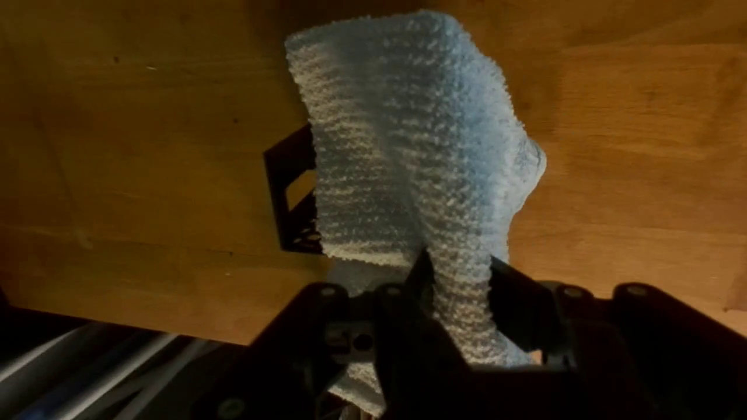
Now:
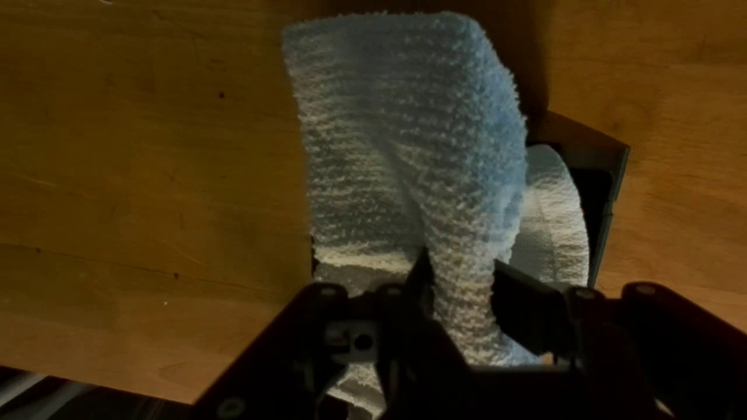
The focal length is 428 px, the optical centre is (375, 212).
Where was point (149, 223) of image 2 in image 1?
[206, 217]
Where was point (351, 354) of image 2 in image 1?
on the gripper
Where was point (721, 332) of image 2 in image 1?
on the gripper
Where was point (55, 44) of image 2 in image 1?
[125, 100]
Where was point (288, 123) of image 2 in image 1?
[283, 134]
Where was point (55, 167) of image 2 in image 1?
[140, 184]
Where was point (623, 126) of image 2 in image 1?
[533, 103]
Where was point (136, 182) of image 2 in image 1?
[192, 189]
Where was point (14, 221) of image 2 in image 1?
[122, 224]
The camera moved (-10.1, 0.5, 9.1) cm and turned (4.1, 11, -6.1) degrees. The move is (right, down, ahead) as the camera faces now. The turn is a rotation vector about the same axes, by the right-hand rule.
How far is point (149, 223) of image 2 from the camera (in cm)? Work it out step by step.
Same point in image 1: (206, 217)
Lens distortion: small
Corrected for the turn = (206, 217) rotated by (-4.1, -11, 6.1) degrees = (100, 225)
Parallax in x = 100 - 149 = -49 px
Pixels from centre = 100 - 375 = -275 px
Depth = (focal length · move right - pixels from centre · move ahead) / parallax = (428 · (-10.1) - (-275) · 9.1) / (-49) = (-4322.8 - (-2502.5)) / (-49) = -1820.3 / (-49) = 37.1 cm
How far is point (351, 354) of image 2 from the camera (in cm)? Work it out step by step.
Same point in image 1: it moves with the camera, so can't triangulate
Depth by eye ≈ 11.7 cm
